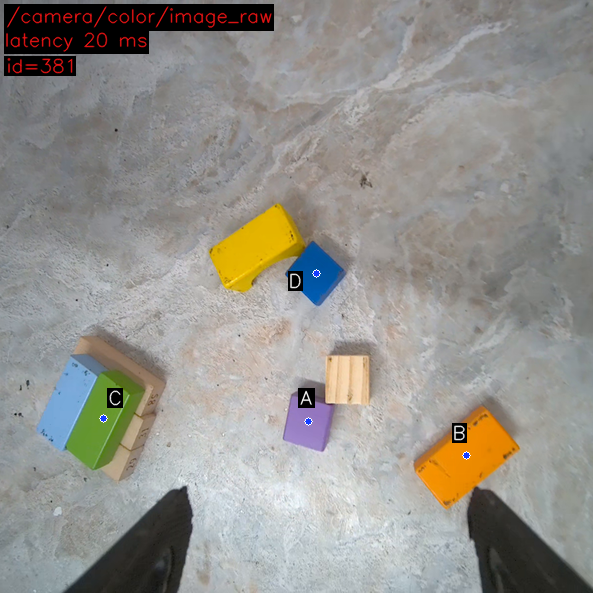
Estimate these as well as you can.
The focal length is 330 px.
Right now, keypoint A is 13.1 cm from the gripper tips.
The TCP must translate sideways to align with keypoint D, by 0.5 cm to the left.
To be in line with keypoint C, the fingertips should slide 15.7 cm to the left.
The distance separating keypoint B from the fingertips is 14.4 cm.
